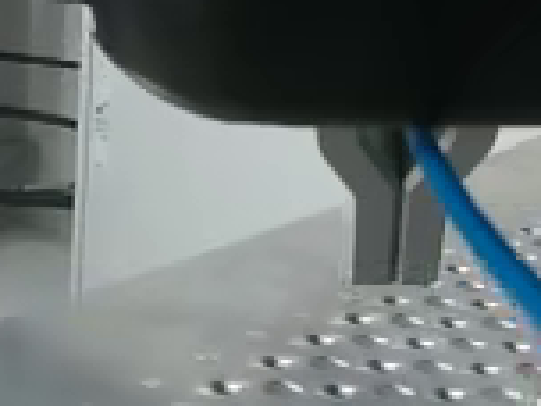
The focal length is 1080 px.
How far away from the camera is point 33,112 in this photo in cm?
203.2

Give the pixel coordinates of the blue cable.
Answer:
(517, 276)

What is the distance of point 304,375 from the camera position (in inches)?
10.59

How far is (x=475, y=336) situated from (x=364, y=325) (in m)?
0.032

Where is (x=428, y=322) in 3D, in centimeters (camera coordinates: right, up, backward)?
(4.6, -3.4, -30.9)

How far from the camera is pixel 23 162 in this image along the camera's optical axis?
6.841ft

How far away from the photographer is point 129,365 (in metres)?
0.265

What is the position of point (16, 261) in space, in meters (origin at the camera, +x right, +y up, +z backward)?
(-0.460, -0.107, -1.980)

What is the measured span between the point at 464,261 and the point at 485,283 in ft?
0.057

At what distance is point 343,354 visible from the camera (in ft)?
0.929

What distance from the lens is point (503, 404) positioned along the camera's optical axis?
26.7 cm

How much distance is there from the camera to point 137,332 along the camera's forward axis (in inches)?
11.11

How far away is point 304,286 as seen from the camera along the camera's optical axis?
0.324m

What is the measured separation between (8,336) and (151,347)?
35 mm

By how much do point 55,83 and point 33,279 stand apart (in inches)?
14.39
